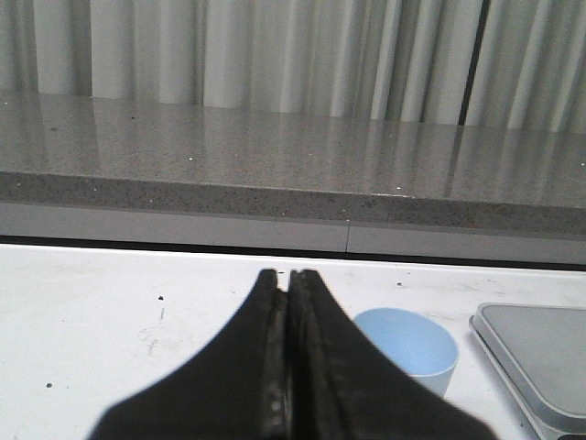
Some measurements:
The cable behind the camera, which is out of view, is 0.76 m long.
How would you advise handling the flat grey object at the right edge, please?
Grip its edges gently and keep it level.
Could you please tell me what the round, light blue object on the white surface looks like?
It looks like a light blue cup or small tub.
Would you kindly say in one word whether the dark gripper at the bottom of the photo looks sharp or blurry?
Blurry
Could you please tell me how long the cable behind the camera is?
The cable behind the camera is 0.76 m long.
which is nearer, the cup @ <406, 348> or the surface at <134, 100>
the cup @ <406, 348>
